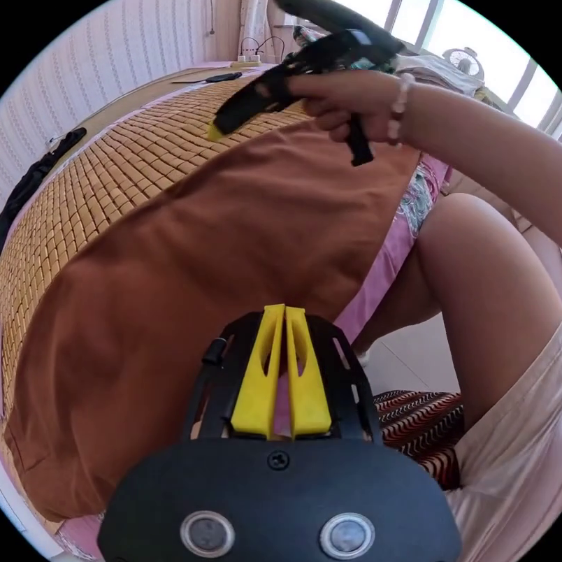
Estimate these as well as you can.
In the comparison between point [152, 358] and point [436, 358], the closer to the camera is point [152, 358].
A string stretched from point [409, 344] to point [431, 351] would measure 13.4 cm.
Relative to the camera, point [431, 351] sits at a depth of 67.9 cm.
Of point [195, 451] and point [409, 344], the one with the larger depth is point [409, 344].
The depth of point [439, 413] is 28.2 cm.
